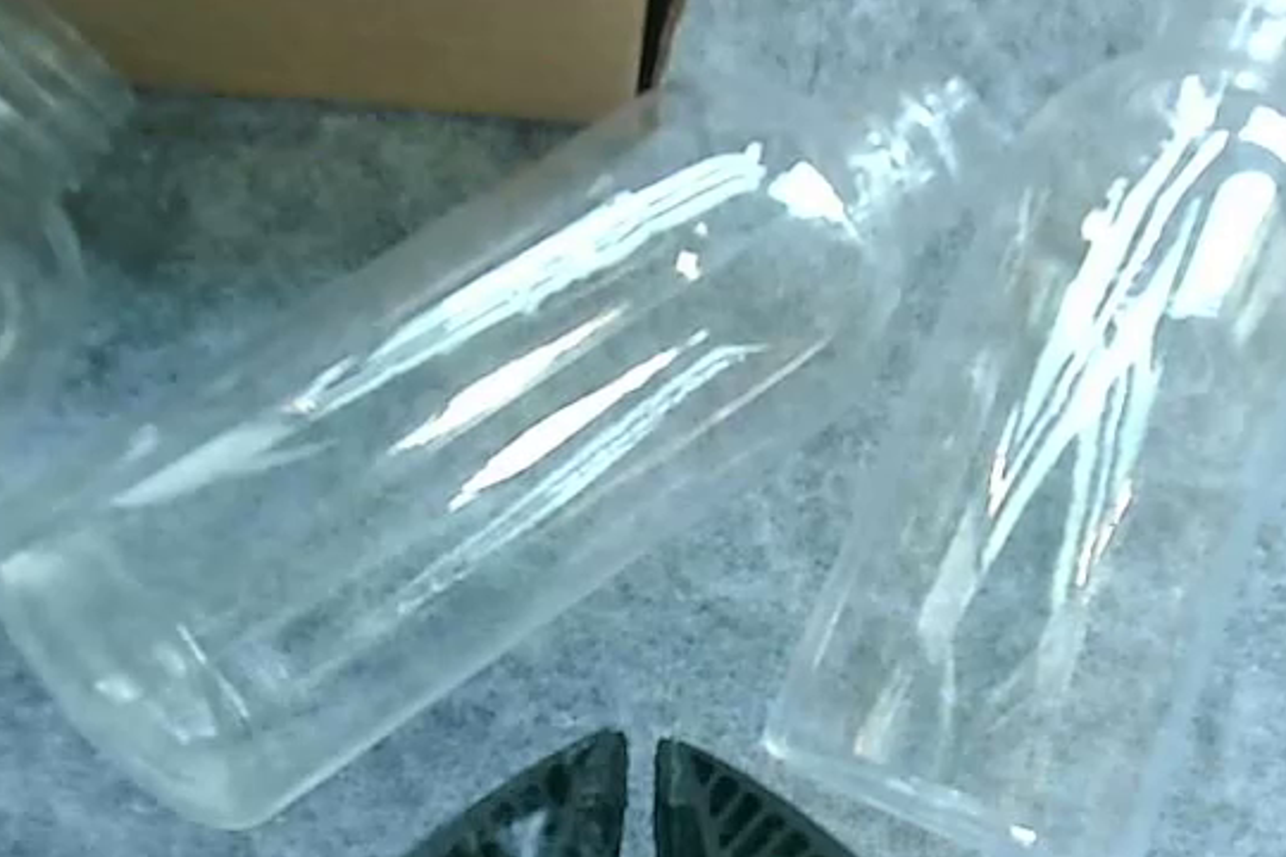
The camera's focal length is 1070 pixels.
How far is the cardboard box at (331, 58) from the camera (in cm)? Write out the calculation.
Physical span ≈ 6.7 cm
Opposite edges: (108, 58), (665, 58)
Apparent span = 665 - 108 = 557 px
Depth = focal length · physical span / apparent span = 1070 · 6.7 / 557 = 12.9 cm
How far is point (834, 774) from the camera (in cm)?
13.7
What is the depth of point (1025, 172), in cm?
15.0
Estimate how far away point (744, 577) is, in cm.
13.8
